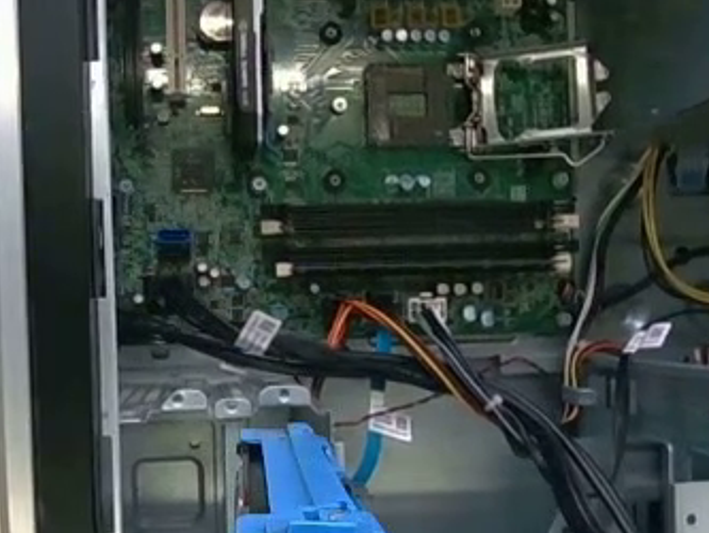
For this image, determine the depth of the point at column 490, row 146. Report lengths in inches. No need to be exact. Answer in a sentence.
The distance from the camera to the point at column 490, row 146 comes out to 18 inches.
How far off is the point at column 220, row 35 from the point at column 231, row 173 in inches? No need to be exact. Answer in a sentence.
As the crow flies, the point at column 231, row 173 to the point at column 220, row 35 is 3 inches.
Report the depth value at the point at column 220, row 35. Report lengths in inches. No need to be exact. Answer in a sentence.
The point at column 220, row 35 sits 17 inches from the camera.
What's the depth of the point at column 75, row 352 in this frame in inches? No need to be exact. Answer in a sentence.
The range from the camera to the point at column 75, row 352 is 10 inches.
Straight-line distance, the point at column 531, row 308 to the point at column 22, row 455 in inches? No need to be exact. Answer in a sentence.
The straight-line distance between the point at column 531, row 308 and the point at column 22, row 455 is 11 inches.
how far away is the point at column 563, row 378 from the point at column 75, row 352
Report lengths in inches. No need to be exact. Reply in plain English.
Straight-line distance, the point at column 75, row 352 to the point at column 563, row 378: 11 inches.
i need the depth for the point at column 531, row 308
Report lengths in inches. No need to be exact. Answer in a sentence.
The depth of the point at column 531, row 308 is 18 inches.
